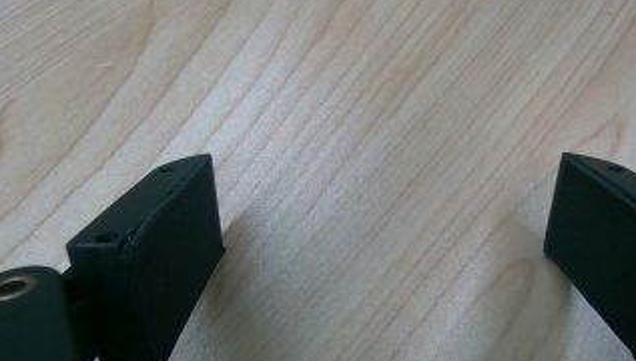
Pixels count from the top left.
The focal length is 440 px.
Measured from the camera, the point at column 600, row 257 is 75mm away.
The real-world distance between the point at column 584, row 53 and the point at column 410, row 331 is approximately 98mm.
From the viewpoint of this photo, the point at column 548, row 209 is 103mm away.
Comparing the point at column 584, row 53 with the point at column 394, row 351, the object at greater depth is the point at column 584, row 53.
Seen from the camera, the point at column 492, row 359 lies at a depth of 89mm.
